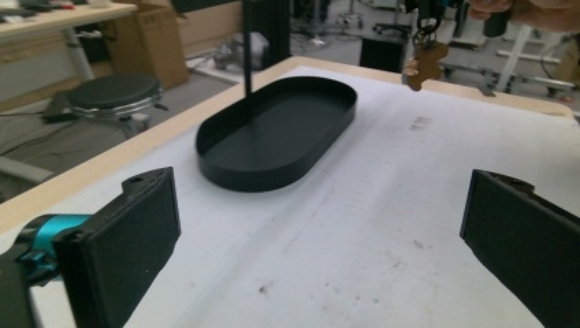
Query: Work out how far pixel (189, 179) is from the camera's viewpoint.
Result: 0.346m.
Query: Straight-line distance, pixel (452, 89) to the small bear-shaped charm seen at (426, 64)?
Result: 0.303m.
Query: What is the distance between the camera and the small bear-shaped charm seen at (426, 64)?
Result: 0.316m.
Query: Can you tell how far pixel (354, 252) is from the camera?
Result: 0.265m.
Query: How much distance separates the camera from pixel (179, 187)?
Result: 0.335m.
